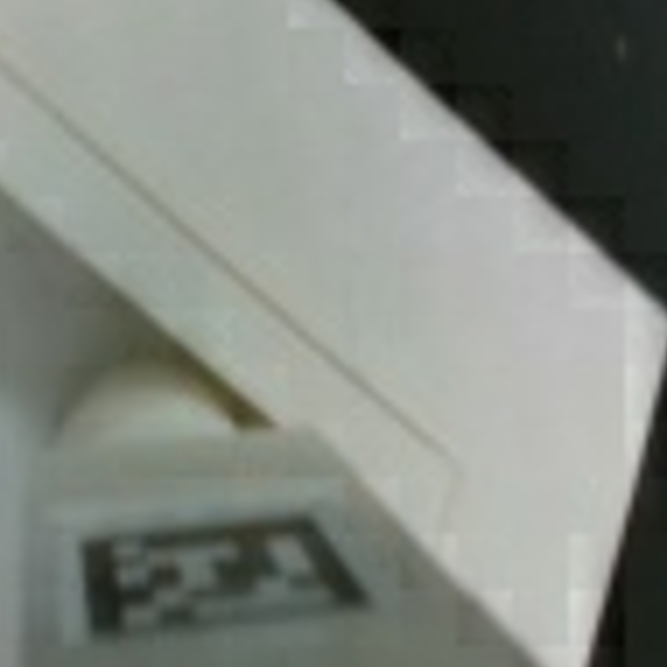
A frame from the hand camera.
Taking the point at (87,207) as the reference, the point at (403,10) is farther away by 0.039 meters.
Taking the point at (530,403) as the reference, the point at (614,221) is farther away by 0.034 meters.
When the point at (656,572) and the point at (586,277) are compared by camera distance, the farther is the point at (656,572).
The z-distance from the camera to the point at (347,256) is 0.127 meters.
The 3D distance between the point at (347,256) and the point at (656,572) comes to 0.069 meters.
